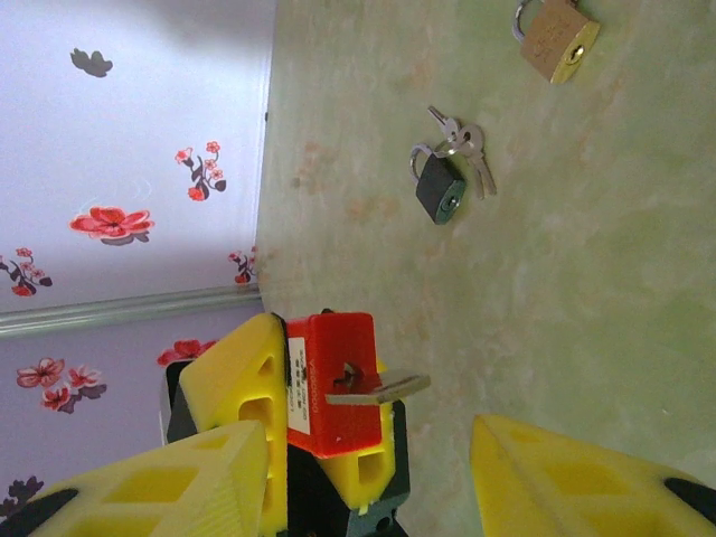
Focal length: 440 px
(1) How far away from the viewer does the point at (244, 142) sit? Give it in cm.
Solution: 67.2cm.
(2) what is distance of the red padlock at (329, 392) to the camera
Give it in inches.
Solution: 4.7in.
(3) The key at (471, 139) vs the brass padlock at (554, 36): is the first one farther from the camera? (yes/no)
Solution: Yes.
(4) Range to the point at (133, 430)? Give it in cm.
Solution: 71.4cm.
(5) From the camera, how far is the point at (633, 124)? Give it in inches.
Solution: 6.1in.
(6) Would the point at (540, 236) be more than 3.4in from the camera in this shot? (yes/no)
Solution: Yes.
